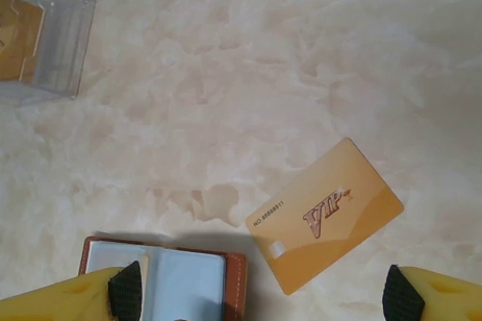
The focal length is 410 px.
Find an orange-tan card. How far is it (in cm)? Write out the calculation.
Pixel: (339, 201)
Opposite edges: (266, 258), (376, 172)
Size in the image = √((376 − 266)² + (258 − 172)²) = 140 px
Real size ≈ 8.5 cm
Distance = focal length × real size / size in the image = 410 × 8.5 / 140 = 24.9 cm
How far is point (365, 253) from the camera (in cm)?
22.4
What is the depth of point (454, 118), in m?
0.219
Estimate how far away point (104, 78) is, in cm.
37.3
